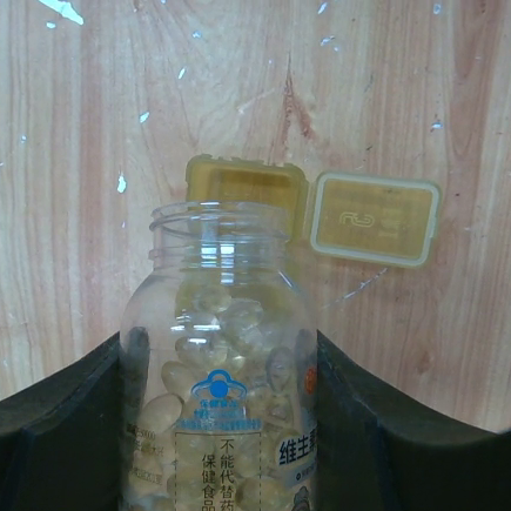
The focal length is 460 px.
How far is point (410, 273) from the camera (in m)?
0.180
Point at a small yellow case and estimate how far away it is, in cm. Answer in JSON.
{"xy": [367, 217], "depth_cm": 15.2}
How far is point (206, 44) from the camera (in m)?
0.164
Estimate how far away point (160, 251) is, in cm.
11.2
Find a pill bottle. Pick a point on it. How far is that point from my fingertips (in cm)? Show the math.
Where the fingertips would meet: pixel (222, 339), depth ≈ 14.9 cm
Pill bottle: pixel (217, 331), depth ≈ 10.0 cm
Forward = object depth − fingertip depth = 10.0 − 14.9 = -4.9 cm
Right of the fingertips ≈ 0.1 cm
Down from the fingertips ≈ -0.8 cm
Straight-line distance = √(forward² + right² + down²) = √((-4.9)² + 0.1² + (-0.8)²) = 5.0 cm
